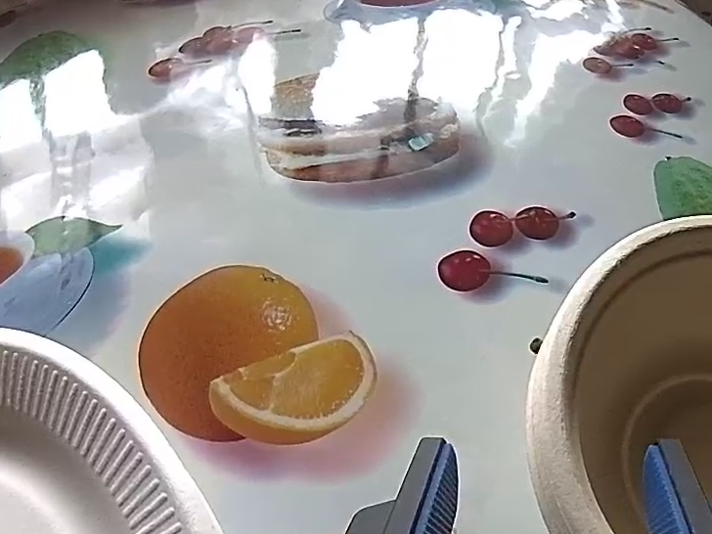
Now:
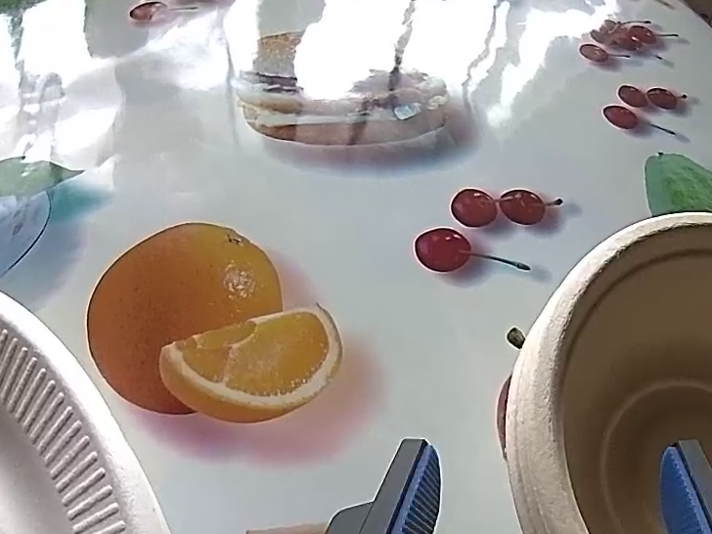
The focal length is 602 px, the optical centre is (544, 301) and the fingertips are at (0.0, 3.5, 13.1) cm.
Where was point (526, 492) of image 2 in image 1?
[544, 487]
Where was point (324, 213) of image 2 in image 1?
[350, 246]
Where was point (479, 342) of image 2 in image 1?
[504, 354]
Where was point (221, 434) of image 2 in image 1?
[271, 456]
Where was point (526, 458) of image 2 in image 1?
[542, 455]
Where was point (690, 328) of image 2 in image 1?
[698, 324]
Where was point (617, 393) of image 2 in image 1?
[634, 391]
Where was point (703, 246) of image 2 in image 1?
[705, 247]
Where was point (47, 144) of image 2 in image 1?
[83, 202]
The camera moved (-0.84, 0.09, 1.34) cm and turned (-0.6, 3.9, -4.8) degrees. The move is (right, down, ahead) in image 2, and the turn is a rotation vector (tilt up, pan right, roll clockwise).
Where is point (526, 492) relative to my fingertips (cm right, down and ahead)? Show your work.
Same point in image 1: (544, 487)
Lens distortion: small
Corrected for the turn = (544, 487) rotated by (0.6, -3.9, 4.8) degrees = (488, 478)
Shift in x = 488 - 526 = -38 px
Pixels from centre = 488 - 544 = -56 px
Depth = (focal length · move right - pixels from centre · move ahead) / shift = (602 · (-0.84) - (-56) · 1.34) / (-38) = (-505.68 - (-75.04)) / (-38) = -430.64 / (-38) = 11.3 cm
Right of the camera = (x - centre x) · depth / focal length = (526 - 544) · 11.3 / 602 = -0.3 cm
Down from the camera = (y - centre y) · depth / focal length = (492 - 301) · 11.3 / 602 = 3.6 cm
Offset = (right, down, depth) - fingertips = (-0.3, 3.6, 11.3) - (0.0, 3.5, 13.1) = (-0.3, 0.1, -1.8) cm
Would the fingertips close on that exact spot? yes
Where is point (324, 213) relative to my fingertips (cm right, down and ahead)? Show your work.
Same point in image 1: (350, 246)
Lens distortion: too large to triangulate
Estimated depth ≈ 19.9 cm
Right of the camera ≈ -7.7 cm
Down from the camera ≈ -3.1 cm
Offset = (right, down, depth) - fingertips = (-7.7, -3.1, 19.9) - (0.0, 3.5, 13.1) = (-7.7, -6.6, 6.8) cm
Would the fingertips close on that exact spot? no
